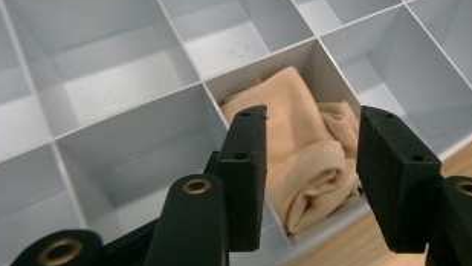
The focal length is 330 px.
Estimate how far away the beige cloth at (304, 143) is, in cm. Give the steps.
True size: about 6.8 cm
Edge pixels: (270, 76), (337, 207)
Size in pixels = sqrt((337 - 270)^2 + (207 - 76)^2) = 147 px
Distance from the camera = focal length * true size / size in pixels = 330 * 6.8 / 147 = 15.3 cm
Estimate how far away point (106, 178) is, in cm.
17.1
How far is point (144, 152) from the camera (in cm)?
17.3
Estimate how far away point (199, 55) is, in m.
0.211
